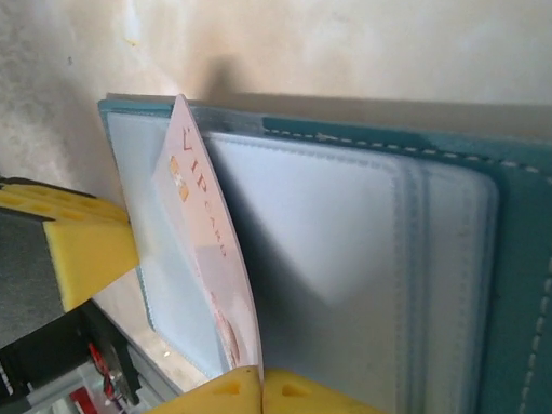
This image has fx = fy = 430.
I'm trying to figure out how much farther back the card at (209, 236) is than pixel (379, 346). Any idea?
about 2.6 cm
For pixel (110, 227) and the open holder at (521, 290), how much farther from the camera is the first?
about 10.2 cm
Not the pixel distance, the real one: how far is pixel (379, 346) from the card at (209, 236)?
about 5.0 cm
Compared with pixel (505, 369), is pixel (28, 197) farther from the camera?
yes
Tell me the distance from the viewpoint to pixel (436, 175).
about 6.2 cm
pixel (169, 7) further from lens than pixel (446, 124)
yes
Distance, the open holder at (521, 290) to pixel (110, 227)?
about 14.2 cm
